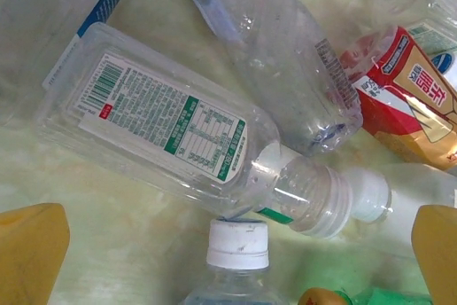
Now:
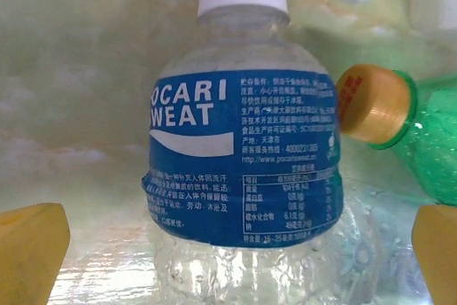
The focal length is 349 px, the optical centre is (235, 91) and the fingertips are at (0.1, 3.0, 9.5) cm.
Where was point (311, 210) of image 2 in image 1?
out of view
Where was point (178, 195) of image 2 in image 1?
out of view
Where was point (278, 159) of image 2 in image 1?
out of view
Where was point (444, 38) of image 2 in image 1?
[383, 250]
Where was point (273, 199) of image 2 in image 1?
out of view
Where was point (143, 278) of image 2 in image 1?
out of view
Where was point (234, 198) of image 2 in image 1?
out of view
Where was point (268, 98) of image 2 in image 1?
out of view
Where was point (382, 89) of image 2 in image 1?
out of view
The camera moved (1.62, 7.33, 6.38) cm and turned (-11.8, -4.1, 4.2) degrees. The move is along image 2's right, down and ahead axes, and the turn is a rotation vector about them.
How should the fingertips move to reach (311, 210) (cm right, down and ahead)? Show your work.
Same point in image 1: out of view, so can't triangulate
Depth by eye ~ 9.3 cm
Right of the camera = (x - centre x) * depth / focal length = (311 - 235) * 9.3 / 349 = 2.0 cm
Down from the camera = (y - centre y) * depth / focal length = (210 - 91) * 9.3 / 349 = 3.2 cm
From the fingertips = (right, down, depth) - fingertips = (2.0, 3.2, 9.3) - (0.1, 3.0, 9.5) = (1.9, 0.2, -0.2) cm
Between the fingers? yes
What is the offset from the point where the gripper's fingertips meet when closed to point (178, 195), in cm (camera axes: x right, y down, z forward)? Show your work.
Same point in image 1: out of view, so can't triangulate
Depth by eye ~ 9.5 cm
Right of the camera = (x - centre x) * depth / focal length = (178 - 235) * 9.5 / 349 = -1.6 cm
Down from the camera = (y - centre y) * depth / focal length = (195 - 91) * 9.5 / 349 = 2.8 cm
From the fingertips = (right, down, depth) - fingertips = (-1.6, 2.8, 9.5) - (0.1, 3.0, 9.5) = (-1.7, -0.2, 0.0) cm
Between the fingers? yes
